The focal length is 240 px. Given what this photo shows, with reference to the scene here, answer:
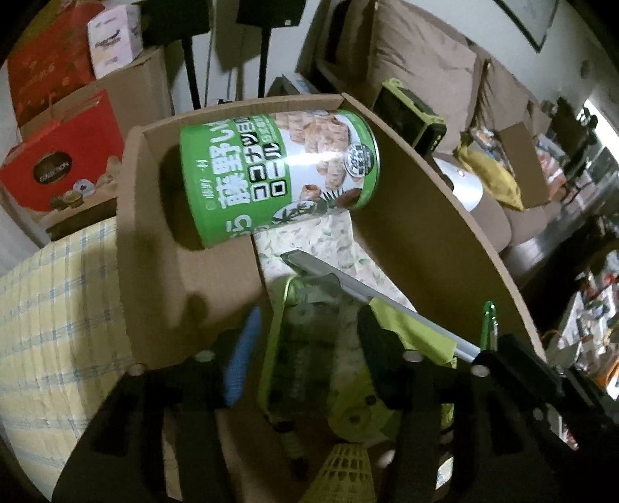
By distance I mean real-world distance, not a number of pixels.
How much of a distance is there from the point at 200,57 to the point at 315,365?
94.0 cm

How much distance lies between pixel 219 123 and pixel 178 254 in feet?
0.39

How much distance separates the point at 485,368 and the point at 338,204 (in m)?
0.16

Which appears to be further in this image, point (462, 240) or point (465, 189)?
point (465, 189)

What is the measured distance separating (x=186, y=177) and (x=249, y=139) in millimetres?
47

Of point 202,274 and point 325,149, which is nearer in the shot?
point 325,149

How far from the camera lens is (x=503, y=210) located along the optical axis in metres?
0.68

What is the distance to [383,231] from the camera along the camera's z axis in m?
0.24

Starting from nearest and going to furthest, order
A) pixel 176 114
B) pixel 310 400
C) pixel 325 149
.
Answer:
pixel 310 400
pixel 325 149
pixel 176 114

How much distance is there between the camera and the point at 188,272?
0.624 feet

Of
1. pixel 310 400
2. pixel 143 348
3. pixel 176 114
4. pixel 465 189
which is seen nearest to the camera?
pixel 143 348

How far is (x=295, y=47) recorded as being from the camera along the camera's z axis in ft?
2.16

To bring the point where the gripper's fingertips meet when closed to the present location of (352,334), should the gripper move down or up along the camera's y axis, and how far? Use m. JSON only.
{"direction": "down", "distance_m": 0.026}

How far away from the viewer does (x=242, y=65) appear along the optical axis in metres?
0.66

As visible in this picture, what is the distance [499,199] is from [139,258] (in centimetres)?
103.4

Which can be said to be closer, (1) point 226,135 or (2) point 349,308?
(1) point 226,135

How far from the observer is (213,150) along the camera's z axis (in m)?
0.13

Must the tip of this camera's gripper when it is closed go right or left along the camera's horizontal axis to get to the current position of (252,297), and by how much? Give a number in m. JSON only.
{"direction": "left", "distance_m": 0.046}

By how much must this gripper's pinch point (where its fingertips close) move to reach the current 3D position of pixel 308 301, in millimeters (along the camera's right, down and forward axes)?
(1, 4, 47)

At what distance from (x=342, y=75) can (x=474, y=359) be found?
0.78 m

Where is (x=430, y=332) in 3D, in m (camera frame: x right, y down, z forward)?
(0.088, 0.059, 0.147)

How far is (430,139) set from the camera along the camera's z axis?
0.34m

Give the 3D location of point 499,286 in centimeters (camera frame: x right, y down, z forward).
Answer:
(14.9, 2.8, 14.0)

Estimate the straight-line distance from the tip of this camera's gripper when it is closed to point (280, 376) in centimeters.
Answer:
5.6

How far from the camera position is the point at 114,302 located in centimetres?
16.3

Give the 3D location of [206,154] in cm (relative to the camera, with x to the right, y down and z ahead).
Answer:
(-6.3, -6.0, 13.1)

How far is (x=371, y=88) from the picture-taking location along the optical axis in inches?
22.26
